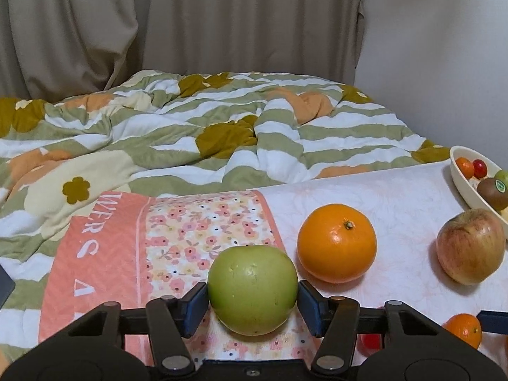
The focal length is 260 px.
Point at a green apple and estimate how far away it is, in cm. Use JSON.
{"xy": [252, 283], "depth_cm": 12.7}
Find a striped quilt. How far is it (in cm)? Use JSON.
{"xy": [160, 133], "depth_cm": 62.8}
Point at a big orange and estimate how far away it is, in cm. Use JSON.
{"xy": [336, 237], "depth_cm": 16.3}
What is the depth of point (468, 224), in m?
0.163
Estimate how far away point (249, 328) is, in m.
0.132
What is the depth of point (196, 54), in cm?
104.4
